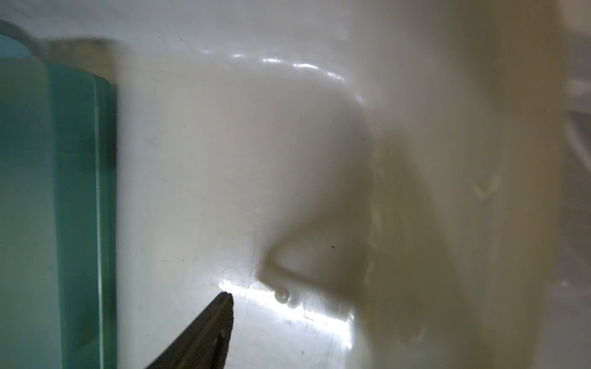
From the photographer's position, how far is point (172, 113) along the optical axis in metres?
0.114

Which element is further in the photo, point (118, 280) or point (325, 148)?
point (118, 280)

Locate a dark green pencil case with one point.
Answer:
(48, 191)

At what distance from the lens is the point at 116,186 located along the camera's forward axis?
13.2cm

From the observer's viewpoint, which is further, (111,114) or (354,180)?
(111,114)

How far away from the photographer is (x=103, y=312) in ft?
0.446

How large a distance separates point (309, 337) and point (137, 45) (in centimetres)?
17.4

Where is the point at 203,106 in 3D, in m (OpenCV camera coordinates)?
(-0.051, -0.039, 0.108)

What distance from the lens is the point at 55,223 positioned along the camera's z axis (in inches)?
4.46

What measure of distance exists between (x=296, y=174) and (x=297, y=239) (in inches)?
1.20

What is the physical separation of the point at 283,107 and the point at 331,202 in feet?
0.159

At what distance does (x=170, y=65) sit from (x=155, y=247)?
0.100 meters

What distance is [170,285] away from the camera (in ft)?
0.419

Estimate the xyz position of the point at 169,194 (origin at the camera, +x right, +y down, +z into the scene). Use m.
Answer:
(-0.076, 0.005, 0.121)

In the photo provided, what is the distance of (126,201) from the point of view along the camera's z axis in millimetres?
131

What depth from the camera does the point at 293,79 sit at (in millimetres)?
97

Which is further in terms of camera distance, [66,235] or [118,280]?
[118,280]

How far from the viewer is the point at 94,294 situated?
131mm
